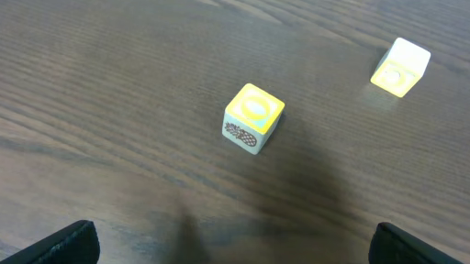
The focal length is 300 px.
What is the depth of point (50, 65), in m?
0.230
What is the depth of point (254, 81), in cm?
24.4
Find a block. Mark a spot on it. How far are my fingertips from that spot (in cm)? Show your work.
Where the fingertips would meet: pixel (228, 237), depth ~ 9.5 cm
Block: pixel (254, 108), depth ~ 19.2 cm
Forward = object depth - fingertip depth = 19.2 - 9.5 = 9.7 cm
Right of the fingertips ~ 1.6 cm
Down from the fingertips ~ -4.9 cm
Distance = sqrt(forward**2 + right**2 + down**2) = sqrt(9.7**2 + 1.6**2 + (-4.9)**2) = 11.0 cm
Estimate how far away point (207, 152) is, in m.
0.207
